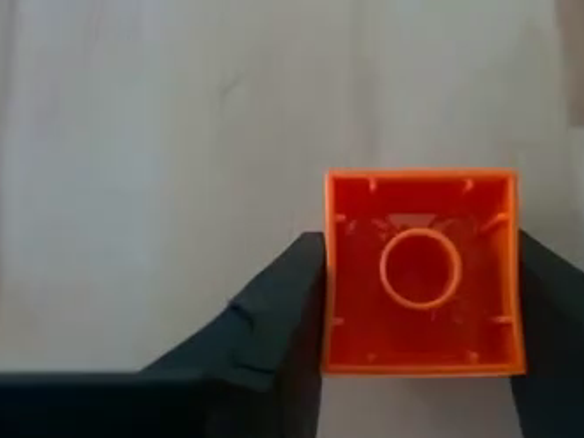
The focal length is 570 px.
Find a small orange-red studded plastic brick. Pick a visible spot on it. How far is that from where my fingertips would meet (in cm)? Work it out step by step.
Where the fingertips would meet: pixel (414, 265), depth ~ 11.0 cm
Small orange-red studded plastic brick: pixel (421, 224), depth ~ 8.7 cm
Ahead = object depth - fingertip depth = 8.7 - 11.0 = -2.3 cm
Right of the fingertips ~ -0.1 cm
Down from the fingertips ~ -1.0 cm
Straight-line distance = sqrt(ahead**2 + right**2 + down**2) = sqrt((-2.3)**2 + (-0.1)**2 + (-1.0)**2) = 2.5 cm
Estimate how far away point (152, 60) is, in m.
0.116
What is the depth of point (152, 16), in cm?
11.8
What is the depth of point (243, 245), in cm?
10.6
